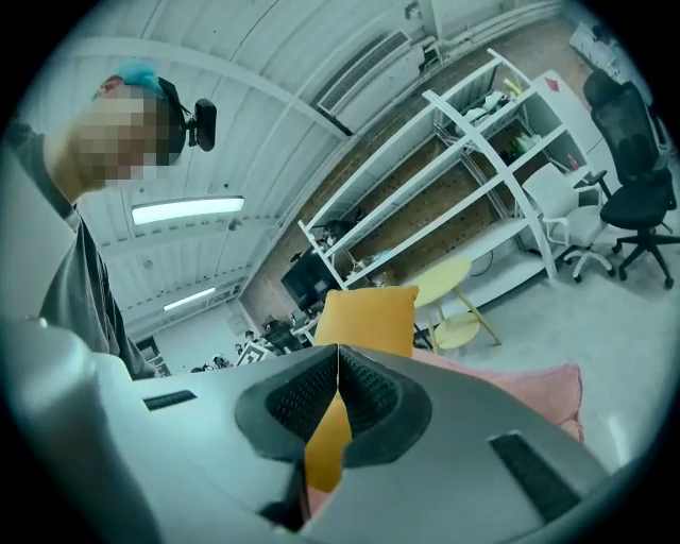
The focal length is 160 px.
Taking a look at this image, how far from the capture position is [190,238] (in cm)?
176.6

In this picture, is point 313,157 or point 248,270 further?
point 248,270

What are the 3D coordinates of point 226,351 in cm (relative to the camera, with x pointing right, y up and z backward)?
(-362.7, -259.6, -422.7)

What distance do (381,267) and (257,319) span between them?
463.4cm

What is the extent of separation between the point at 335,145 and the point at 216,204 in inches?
77.69

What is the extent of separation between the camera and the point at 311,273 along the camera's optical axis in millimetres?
2520

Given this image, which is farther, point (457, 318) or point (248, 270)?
point (248, 270)

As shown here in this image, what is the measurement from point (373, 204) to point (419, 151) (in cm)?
91.3

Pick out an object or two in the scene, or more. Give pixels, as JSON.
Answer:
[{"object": "pillow", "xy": [366, 316]}]

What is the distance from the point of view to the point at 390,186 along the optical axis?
1918 mm

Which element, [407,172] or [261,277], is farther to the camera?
[261,277]

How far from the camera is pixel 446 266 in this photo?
109.9 cm

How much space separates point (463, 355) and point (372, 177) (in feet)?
6.842

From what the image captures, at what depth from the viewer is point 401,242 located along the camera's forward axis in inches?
81.25

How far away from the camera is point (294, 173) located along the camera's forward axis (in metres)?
2.334

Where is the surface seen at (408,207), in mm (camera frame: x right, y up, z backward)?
(880, 805, -1889)

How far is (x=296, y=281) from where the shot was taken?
2.714 meters

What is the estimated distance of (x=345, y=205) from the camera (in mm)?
2054
